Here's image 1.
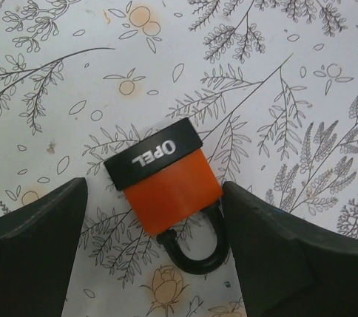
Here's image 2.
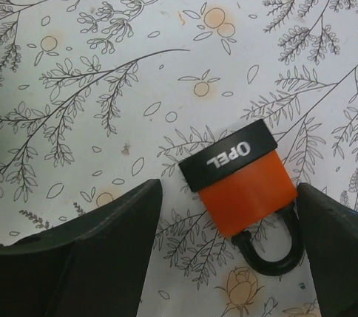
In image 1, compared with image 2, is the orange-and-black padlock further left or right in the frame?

Left.

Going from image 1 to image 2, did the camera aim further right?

No.

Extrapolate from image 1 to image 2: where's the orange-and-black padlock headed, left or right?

Right.

